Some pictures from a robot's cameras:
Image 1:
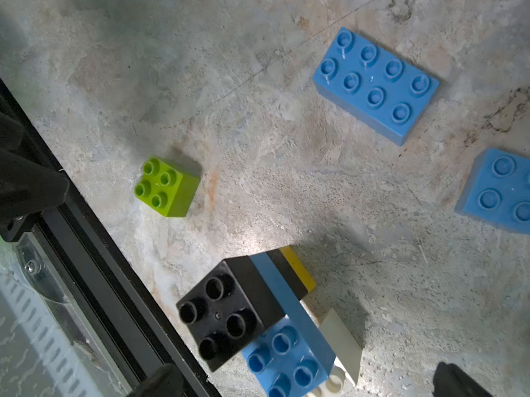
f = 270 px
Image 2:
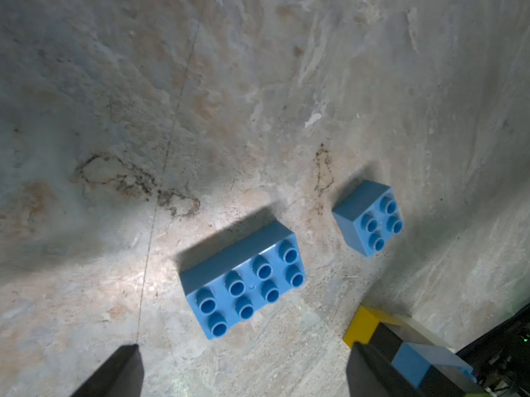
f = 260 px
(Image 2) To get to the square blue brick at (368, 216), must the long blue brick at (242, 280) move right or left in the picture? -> right
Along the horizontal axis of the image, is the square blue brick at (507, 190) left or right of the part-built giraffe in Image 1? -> right
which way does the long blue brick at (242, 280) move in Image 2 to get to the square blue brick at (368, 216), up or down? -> up
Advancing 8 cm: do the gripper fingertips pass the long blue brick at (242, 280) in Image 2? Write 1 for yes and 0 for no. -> 1
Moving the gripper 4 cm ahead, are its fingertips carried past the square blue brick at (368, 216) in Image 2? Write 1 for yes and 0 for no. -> 0
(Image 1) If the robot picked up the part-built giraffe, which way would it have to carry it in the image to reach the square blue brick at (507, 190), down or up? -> up
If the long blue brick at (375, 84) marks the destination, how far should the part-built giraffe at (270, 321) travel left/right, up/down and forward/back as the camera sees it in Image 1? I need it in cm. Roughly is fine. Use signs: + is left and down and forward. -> -5, -11, 3
